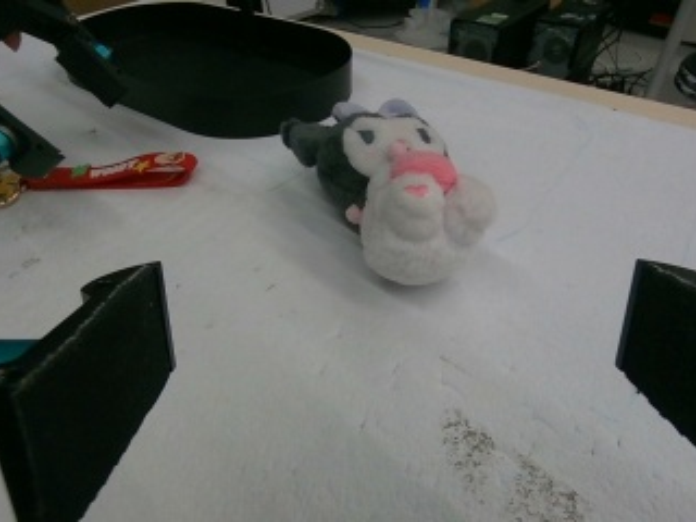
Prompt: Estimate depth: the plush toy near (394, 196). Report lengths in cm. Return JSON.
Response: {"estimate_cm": 18.2}

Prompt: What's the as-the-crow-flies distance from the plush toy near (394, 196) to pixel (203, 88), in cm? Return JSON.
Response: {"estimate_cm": 27.8}

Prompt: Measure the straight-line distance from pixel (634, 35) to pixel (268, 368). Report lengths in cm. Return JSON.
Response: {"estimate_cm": 249.9}

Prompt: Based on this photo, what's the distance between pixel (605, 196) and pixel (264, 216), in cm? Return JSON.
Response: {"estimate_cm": 19.0}

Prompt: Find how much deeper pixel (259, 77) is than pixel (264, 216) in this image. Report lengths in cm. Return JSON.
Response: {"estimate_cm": 14.4}

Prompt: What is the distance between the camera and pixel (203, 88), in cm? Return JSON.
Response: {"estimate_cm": 39.2}

